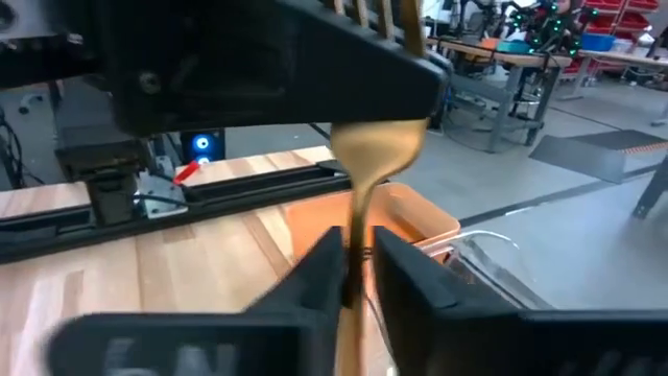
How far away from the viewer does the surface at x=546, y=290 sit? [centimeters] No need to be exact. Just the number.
164
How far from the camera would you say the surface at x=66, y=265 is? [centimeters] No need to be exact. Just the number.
39
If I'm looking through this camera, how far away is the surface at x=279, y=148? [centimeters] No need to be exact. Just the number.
289
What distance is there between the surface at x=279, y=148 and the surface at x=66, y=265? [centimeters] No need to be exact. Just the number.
253
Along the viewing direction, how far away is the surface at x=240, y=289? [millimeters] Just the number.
382
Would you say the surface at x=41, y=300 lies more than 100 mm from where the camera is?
Yes
